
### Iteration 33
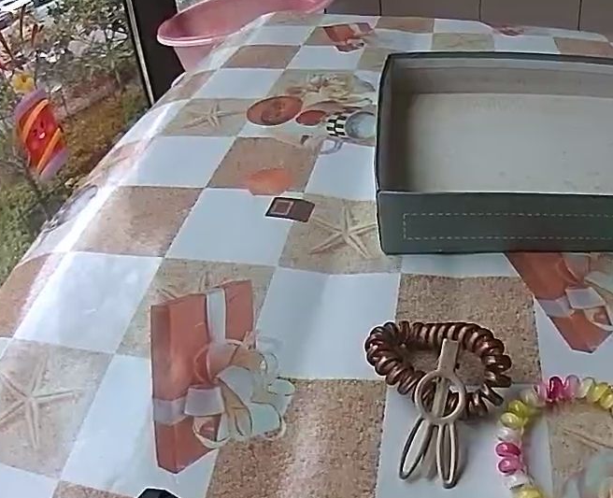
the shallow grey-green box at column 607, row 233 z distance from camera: 26 cm
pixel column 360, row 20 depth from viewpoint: 62 cm

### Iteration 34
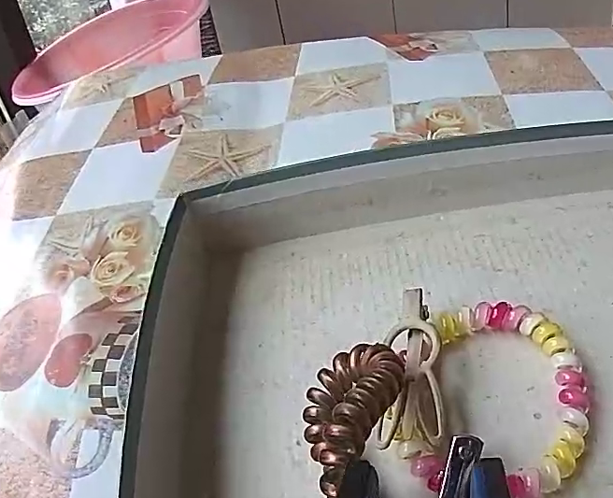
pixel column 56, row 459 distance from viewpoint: 19 cm
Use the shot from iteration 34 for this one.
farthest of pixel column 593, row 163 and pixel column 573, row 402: pixel column 593, row 163
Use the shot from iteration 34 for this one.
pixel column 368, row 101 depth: 33 cm
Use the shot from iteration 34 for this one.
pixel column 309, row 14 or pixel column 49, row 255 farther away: pixel column 309, row 14
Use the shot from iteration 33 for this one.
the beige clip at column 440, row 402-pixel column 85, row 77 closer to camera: the beige clip at column 440, row 402
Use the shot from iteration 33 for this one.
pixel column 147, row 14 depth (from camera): 125 cm
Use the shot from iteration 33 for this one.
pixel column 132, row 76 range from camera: 129 cm
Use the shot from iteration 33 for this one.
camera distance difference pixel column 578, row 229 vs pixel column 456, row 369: 5 cm
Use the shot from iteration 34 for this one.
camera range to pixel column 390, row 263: 22 cm
